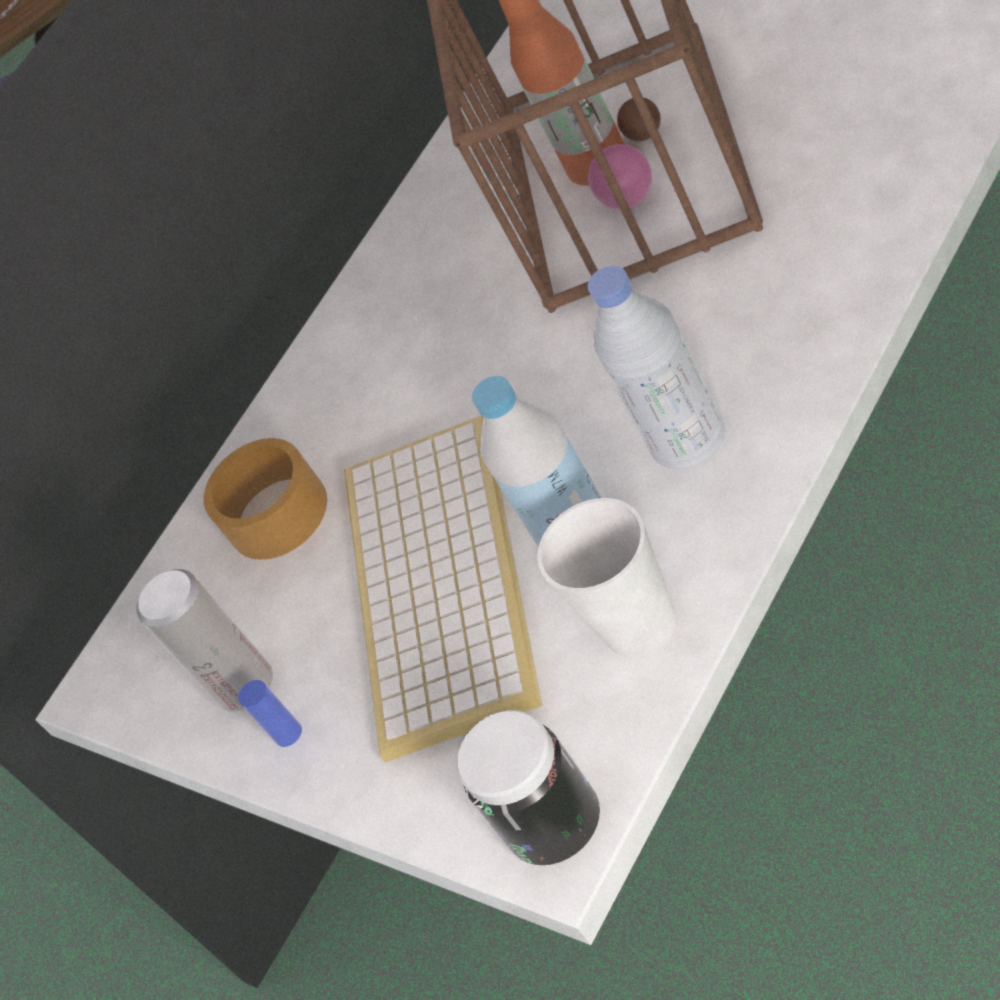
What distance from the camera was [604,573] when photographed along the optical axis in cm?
154.1

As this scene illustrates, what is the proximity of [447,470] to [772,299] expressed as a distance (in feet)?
0.995

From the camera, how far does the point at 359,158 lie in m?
2.136

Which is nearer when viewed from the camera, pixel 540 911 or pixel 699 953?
pixel 540 911

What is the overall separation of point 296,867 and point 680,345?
97.2cm

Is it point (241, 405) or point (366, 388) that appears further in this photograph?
point (241, 405)

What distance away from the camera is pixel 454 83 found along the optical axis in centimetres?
168.9

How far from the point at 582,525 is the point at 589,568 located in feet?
0.132

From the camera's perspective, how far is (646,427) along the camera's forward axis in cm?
159.3

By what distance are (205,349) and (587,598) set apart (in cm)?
69.0

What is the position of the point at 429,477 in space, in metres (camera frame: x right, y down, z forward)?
(-0.058, -0.019, 1.702)

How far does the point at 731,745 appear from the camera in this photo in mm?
2221

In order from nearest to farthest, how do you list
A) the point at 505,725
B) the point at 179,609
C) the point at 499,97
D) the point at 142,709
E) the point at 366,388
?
the point at 505,725, the point at 179,609, the point at 142,709, the point at 366,388, the point at 499,97

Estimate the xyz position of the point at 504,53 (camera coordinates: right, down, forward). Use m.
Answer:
(0.004, -0.443, 2.039)

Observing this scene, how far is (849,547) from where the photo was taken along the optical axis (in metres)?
2.319

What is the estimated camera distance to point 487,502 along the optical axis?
1.663m

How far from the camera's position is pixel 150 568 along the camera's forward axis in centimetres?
179.1
